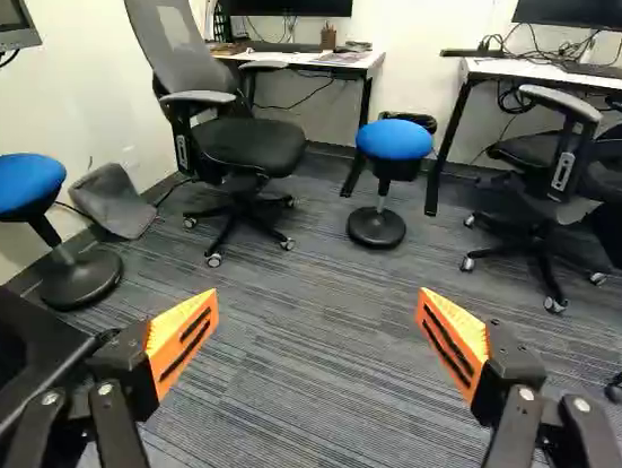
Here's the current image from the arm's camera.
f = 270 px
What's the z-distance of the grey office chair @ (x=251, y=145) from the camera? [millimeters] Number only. 1114
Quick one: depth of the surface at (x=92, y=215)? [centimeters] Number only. 131.8
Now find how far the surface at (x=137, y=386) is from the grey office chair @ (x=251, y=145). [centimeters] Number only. 110.7
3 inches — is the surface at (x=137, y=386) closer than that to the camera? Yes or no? no
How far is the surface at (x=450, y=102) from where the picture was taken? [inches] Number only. 70.0
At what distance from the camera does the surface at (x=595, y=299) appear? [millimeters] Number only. 1173
